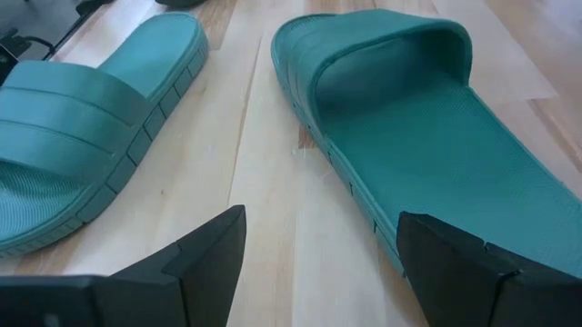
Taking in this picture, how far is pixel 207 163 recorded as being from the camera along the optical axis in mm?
212

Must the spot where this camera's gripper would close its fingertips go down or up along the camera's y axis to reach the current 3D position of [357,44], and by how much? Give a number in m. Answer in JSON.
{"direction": "up", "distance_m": 0.080}

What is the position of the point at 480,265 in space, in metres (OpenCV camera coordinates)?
(0.041, 0.022, 0.064)

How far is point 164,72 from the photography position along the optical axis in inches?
9.77

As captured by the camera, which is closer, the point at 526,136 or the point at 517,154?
the point at 517,154

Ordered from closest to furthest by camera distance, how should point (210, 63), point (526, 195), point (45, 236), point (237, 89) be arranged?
point (526, 195) → point (45, 236) → point (237, 89) → point (210, 63)

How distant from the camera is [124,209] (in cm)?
19.9

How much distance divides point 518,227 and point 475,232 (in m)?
0.018

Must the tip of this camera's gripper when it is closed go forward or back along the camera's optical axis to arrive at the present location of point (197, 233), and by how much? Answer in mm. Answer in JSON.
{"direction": "back", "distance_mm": 29}

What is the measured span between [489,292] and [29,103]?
10.14 inches

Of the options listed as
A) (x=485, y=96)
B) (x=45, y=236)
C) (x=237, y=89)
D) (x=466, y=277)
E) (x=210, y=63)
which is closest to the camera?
(x=466, y=277)

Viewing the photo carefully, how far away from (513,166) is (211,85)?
0.234 metres

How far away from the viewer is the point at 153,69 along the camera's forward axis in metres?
0.254

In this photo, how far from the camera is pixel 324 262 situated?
0.155m

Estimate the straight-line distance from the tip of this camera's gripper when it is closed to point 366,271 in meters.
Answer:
0.059

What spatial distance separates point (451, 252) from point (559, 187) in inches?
4.05

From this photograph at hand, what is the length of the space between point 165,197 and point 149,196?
1.3 centimetres

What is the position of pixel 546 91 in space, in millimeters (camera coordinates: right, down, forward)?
(174, -50, 200)

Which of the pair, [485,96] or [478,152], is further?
[485,96]

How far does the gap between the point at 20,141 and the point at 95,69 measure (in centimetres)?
6.3

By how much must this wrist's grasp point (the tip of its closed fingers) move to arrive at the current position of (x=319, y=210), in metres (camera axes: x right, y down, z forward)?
(0.005, 0.008, 0.065)

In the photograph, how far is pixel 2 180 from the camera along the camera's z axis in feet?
0.678

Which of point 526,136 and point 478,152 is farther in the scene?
point 526,136

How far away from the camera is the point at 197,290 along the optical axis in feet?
0.213

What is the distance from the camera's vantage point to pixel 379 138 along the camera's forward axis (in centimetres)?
17.0

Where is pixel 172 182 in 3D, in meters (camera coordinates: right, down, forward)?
(-0.084, 0.012, 0.207)

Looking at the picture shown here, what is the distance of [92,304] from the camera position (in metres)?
0.036
